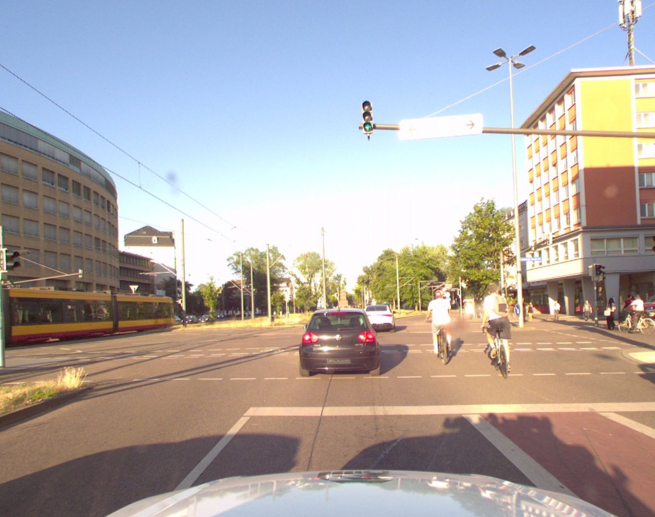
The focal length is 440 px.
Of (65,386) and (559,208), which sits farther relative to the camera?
(559,208)

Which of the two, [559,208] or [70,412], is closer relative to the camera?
[70,412]

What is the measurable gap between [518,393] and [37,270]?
63161mm

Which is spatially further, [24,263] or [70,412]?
[24,263]

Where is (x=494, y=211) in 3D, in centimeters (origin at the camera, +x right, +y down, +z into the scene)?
(1981, -533, 5201)

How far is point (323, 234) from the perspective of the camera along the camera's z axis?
55406 mm

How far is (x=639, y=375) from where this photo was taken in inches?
329

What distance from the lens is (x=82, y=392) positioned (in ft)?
26.2

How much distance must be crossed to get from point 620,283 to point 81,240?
222ft

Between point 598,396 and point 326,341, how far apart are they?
481 cm

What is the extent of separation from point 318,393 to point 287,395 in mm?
579

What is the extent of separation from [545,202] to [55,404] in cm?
5159

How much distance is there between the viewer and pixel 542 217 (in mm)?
49785

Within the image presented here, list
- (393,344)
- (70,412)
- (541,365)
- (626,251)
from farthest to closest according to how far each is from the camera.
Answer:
(626,251) → (393,344) → (541,365) → (70,412)

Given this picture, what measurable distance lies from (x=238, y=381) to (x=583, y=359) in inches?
340

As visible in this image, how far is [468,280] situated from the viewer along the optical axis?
6104 cm

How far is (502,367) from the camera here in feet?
28.8

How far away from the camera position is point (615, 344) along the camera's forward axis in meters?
14.0

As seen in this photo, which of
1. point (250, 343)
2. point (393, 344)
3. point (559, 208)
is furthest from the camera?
point (559, 208)

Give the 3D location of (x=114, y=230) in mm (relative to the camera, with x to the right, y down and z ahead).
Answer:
(-38017, -4712, 82486)

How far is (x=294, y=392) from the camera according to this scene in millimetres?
7559

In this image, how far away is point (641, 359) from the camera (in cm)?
1050

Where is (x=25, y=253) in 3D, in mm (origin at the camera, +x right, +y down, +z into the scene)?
(-36273, -399, 55508)
